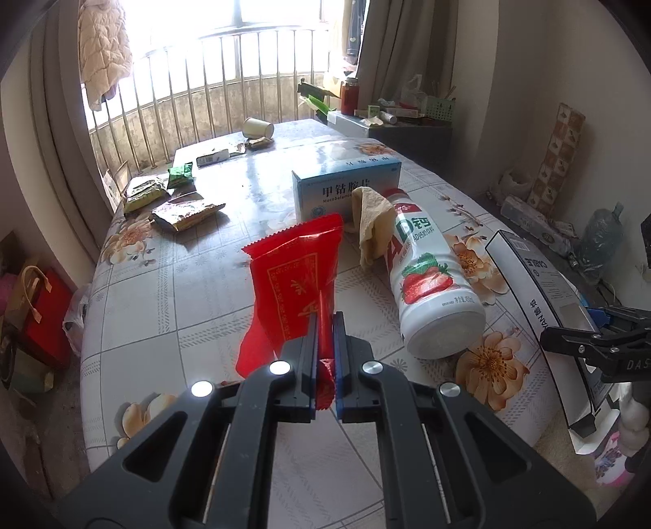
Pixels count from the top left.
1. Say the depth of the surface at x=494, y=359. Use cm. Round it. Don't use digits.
Seventeen centimetres
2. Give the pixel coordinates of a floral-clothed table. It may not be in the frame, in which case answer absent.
x=171, y=293
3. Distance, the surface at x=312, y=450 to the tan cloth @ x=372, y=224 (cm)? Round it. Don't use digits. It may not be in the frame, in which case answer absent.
Eighteen centimetres
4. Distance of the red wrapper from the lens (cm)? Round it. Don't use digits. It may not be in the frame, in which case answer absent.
Thirteen centimetres
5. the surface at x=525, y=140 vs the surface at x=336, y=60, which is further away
The surface at x=336, y=60
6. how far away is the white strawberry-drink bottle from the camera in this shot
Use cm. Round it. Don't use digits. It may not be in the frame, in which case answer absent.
Sixteen centimetres
